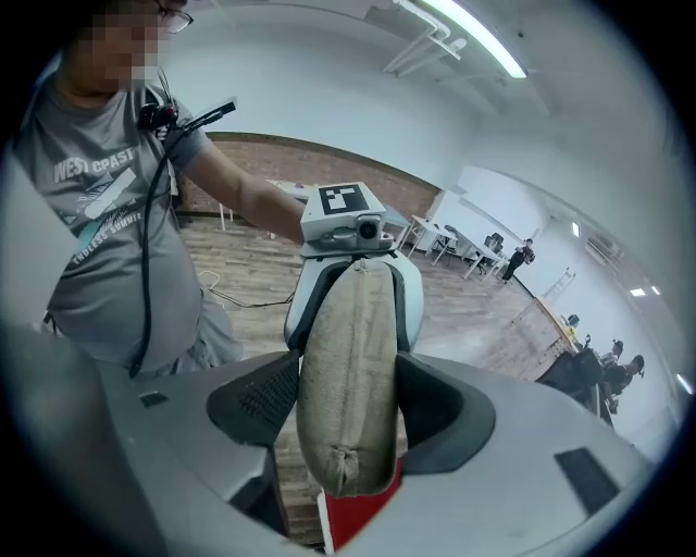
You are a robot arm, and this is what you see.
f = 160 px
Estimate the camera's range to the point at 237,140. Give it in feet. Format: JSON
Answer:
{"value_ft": 6.4}
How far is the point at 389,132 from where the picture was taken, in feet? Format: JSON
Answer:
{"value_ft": 7.4}
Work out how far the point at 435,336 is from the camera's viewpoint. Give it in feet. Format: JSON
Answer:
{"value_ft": 6.7}
